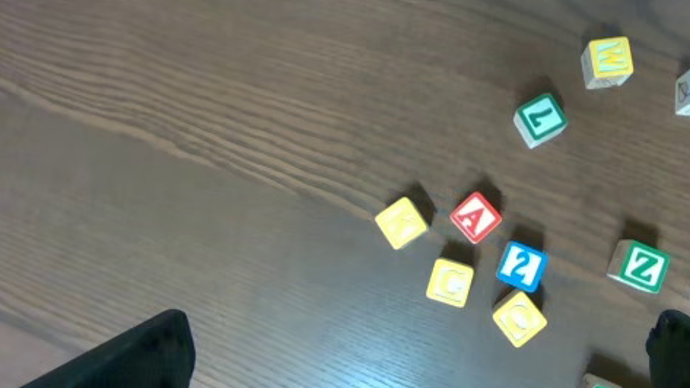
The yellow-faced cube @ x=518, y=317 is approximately 3.1 centimetres in width.
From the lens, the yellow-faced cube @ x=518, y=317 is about 34.7 centimetres away.
